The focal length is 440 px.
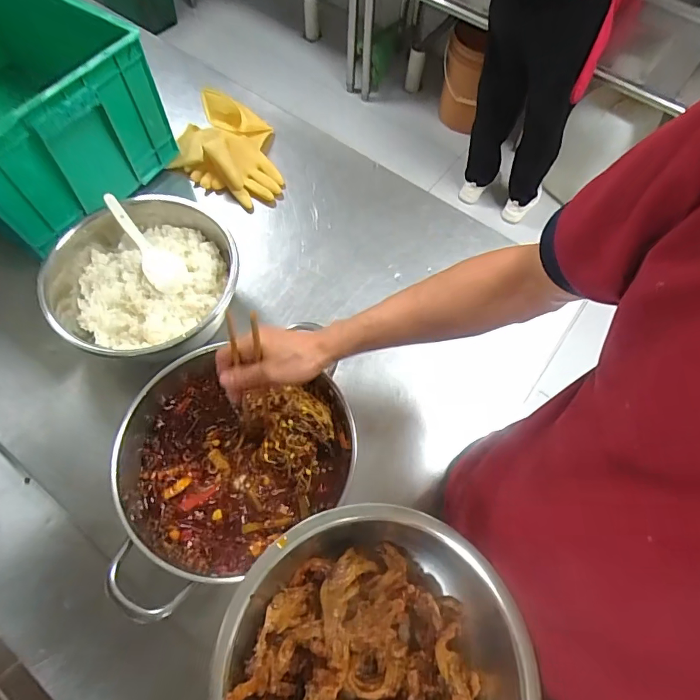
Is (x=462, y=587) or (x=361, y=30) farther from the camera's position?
(x=361, y=30)

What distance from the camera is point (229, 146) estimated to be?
839 millimetres

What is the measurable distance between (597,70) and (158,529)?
1.997 meters

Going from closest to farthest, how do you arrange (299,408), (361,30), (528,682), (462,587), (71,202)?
(528,682)
(462,587)
(299,408)
(71,202)
(361,30)

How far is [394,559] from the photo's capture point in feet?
1.415

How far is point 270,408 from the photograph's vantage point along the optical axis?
609mm

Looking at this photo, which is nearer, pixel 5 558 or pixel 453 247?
pixel 5 558

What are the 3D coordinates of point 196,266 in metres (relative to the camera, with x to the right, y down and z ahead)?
(-0.242, -0.132, 0.702)

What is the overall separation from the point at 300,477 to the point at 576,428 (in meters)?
0.362

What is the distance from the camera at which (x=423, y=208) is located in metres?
0.863

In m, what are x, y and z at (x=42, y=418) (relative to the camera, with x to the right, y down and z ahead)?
(-0.454, 0.101, 0.657)

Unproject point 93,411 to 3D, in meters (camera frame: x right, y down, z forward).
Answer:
(-0.377, 0.090, 0.653)

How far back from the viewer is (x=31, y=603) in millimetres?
577

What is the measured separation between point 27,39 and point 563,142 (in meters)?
1.748

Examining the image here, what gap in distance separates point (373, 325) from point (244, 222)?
48.7cm

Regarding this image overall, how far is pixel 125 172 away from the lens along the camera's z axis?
0.806 metres

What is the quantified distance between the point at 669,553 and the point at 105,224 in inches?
32.58

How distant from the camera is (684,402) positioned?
23.8 cm

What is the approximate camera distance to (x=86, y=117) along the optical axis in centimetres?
69.0

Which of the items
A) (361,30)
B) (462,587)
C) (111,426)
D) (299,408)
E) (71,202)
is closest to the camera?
(462,587)

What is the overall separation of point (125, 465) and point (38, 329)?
31.2cm

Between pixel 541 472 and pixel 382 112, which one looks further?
pixel 382 112

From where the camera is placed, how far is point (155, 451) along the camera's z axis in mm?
605
